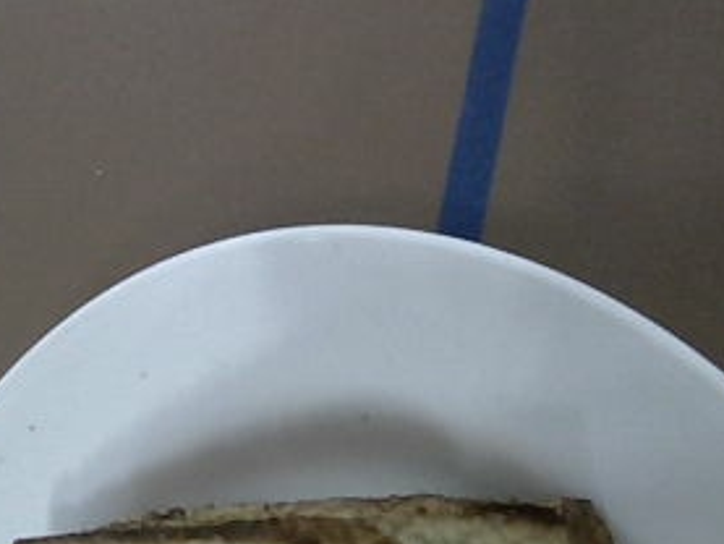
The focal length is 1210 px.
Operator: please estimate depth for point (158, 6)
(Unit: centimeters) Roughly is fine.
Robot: 31 centimeters
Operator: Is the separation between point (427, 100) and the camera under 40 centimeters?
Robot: yep
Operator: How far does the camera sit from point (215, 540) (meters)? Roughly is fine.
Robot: 0.17 meters
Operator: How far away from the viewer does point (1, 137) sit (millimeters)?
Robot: 331 millimeters
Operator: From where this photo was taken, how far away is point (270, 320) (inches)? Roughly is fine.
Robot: 9 inches
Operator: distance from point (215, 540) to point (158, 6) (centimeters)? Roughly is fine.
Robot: 18 centimeters
